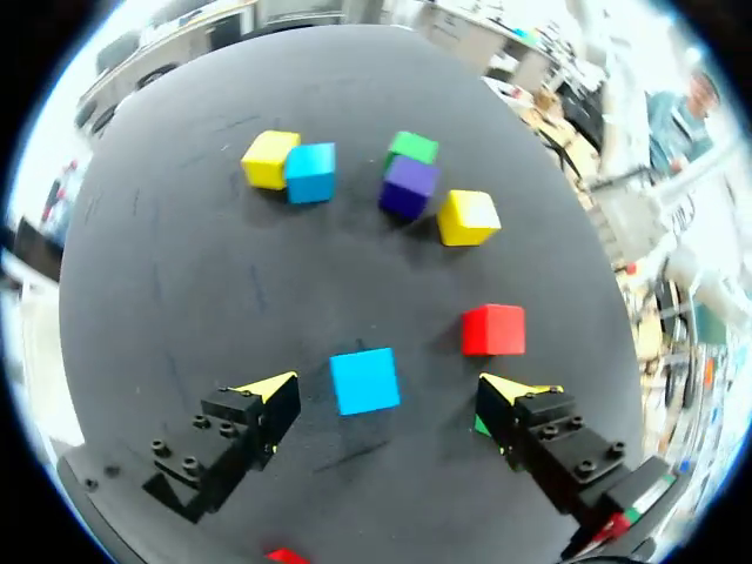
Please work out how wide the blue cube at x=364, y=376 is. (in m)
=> approximately 0.030 m
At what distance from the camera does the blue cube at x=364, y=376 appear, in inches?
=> approximately 4.6 in
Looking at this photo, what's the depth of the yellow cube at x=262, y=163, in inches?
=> approximately 5.4 in
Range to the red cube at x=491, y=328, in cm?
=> approximately 13.6 cm
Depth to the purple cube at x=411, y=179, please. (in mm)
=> approximately 152 mm
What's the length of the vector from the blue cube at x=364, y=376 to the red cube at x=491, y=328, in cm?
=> approximately 7.8 cm
